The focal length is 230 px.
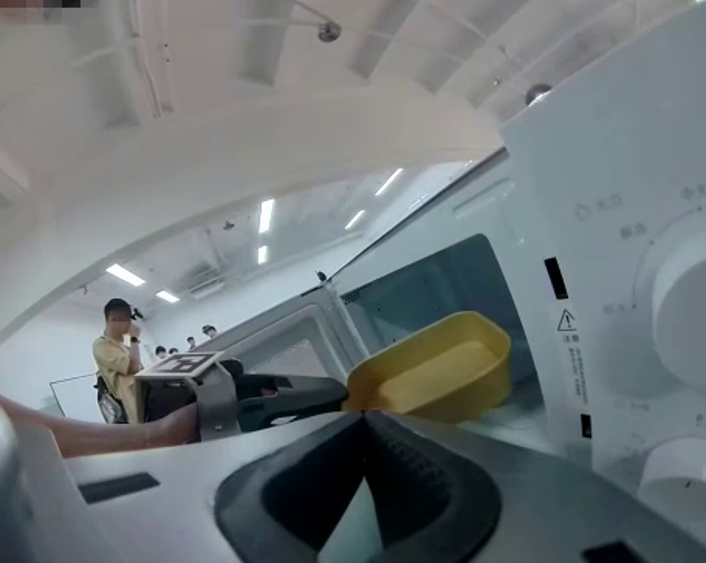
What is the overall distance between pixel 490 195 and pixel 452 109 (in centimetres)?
513.4

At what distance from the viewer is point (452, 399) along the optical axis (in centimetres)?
15.9

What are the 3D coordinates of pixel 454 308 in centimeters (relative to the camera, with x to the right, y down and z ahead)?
(21.4, 5.6, 46.5)

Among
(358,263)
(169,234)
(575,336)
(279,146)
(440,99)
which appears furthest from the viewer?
(440,99)

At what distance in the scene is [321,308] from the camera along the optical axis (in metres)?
0.365

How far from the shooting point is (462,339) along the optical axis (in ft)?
0.816

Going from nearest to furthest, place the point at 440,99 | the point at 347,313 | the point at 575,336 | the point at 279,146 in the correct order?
the point at 575,336 < the point at 347,313 < the point at 279,146 < the point at 440,99

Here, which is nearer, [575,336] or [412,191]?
[575,336]

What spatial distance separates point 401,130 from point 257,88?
196.5cm

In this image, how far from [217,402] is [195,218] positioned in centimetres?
227.5

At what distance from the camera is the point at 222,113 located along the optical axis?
6.857 ft

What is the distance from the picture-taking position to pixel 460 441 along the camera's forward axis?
67 mm

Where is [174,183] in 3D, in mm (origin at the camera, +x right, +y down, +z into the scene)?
(-1635, -915, 1791)

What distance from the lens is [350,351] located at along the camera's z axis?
1.204 feet

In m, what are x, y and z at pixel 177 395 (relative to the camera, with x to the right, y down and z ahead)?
(-0.142, 0.088, 0.150)

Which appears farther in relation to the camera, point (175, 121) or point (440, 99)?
point (440, 99)

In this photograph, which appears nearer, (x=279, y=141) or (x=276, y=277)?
(x=279, y=141)

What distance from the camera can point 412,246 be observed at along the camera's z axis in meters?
0.178

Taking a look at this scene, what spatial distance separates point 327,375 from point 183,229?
223.2 centimetres

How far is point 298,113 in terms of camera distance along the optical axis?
241.7 centimetres

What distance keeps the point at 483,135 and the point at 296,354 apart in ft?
17.774

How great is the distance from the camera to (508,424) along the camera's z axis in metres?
0.170

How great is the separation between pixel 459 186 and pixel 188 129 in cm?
295.1
